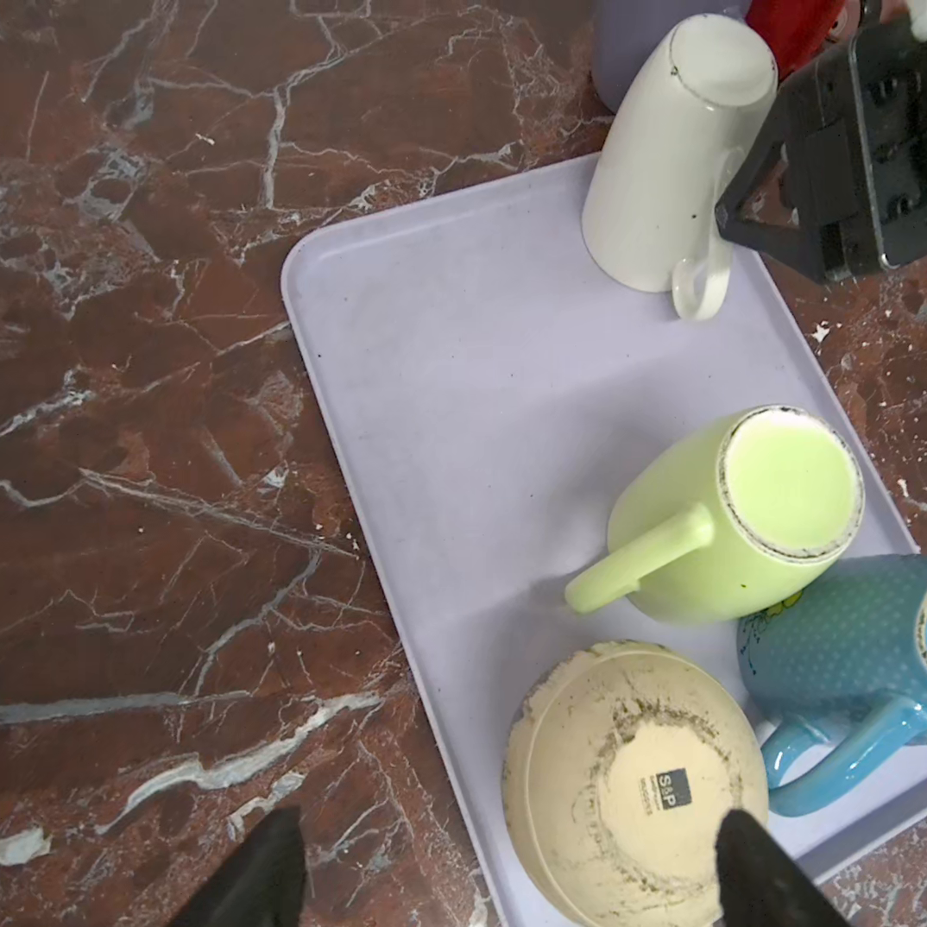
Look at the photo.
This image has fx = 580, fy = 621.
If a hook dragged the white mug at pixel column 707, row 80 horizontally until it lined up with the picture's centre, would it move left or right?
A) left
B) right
A
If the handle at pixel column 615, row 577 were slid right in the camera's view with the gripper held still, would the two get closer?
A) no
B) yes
A
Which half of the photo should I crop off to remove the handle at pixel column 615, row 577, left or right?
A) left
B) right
B
